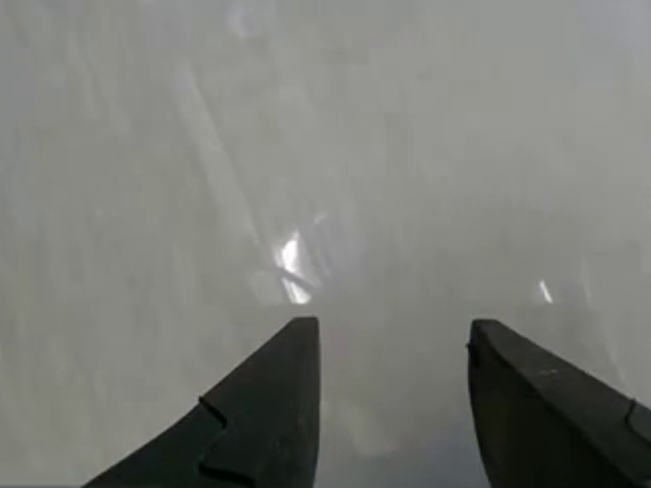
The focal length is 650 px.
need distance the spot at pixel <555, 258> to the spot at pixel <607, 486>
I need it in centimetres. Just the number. 14.7
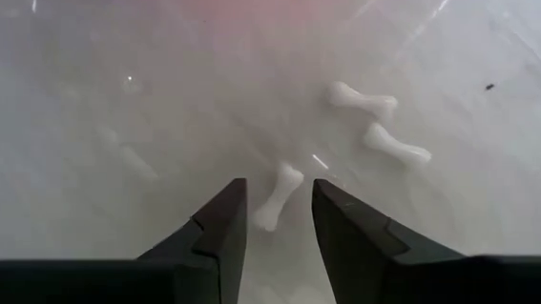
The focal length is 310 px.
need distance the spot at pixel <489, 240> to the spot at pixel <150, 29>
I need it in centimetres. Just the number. 15.6
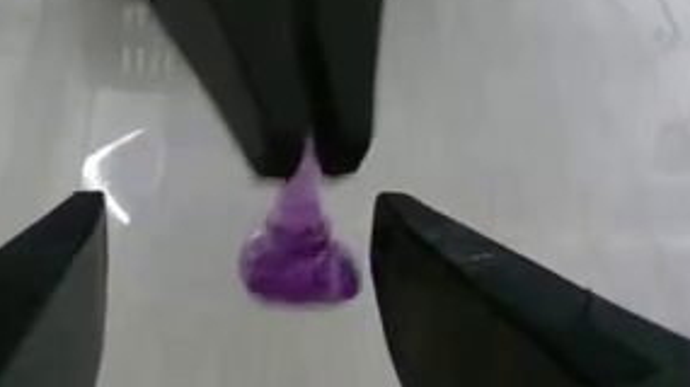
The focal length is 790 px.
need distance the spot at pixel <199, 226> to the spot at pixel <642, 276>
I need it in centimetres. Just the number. 15.6
